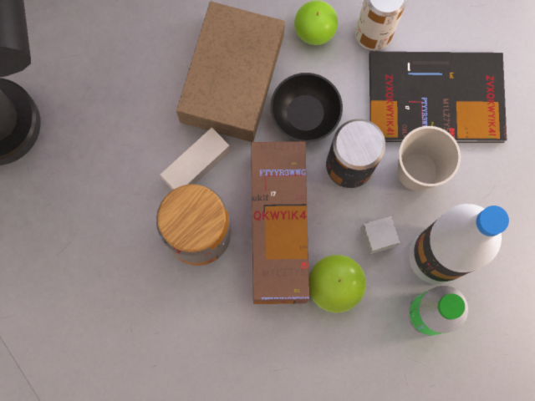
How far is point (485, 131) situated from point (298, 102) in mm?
261

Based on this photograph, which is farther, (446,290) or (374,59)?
(374,59)

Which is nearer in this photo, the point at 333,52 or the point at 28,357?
the point at 28,357

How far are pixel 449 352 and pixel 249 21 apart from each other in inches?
20.44

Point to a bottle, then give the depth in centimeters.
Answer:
(438, 311), 108.0 centimeters

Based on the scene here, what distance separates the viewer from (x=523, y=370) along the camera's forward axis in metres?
1.194

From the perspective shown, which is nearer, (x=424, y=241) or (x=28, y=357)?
(x=424, y=241)

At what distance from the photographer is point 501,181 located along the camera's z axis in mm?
1242

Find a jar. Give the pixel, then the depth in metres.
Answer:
(194, 224), 1.094 metres

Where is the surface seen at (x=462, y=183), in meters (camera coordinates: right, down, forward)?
(0.269, -0.024, 1.240)

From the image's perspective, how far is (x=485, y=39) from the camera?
4.200ft

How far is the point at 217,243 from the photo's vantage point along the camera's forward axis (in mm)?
1108

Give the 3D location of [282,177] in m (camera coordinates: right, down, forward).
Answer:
(0.019, -0.030, 1.166)

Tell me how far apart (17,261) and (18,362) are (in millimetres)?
135

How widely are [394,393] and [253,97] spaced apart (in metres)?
0.433

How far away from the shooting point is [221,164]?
1.241 metres

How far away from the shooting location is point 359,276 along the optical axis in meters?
1.156

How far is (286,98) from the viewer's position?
125.1cm

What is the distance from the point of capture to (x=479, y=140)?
124.6 centimetres
